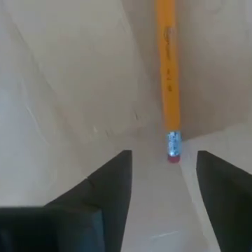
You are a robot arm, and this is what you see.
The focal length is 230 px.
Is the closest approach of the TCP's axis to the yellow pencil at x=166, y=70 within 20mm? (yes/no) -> no
